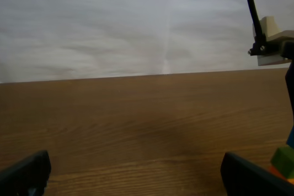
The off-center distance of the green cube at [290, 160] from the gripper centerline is eighteen centimetres to the right.
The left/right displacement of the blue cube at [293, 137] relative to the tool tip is eighteen centimetres to the right.
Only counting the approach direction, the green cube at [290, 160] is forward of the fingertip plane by ten centimetres.
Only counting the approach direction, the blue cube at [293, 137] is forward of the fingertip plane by eleven centimetres.
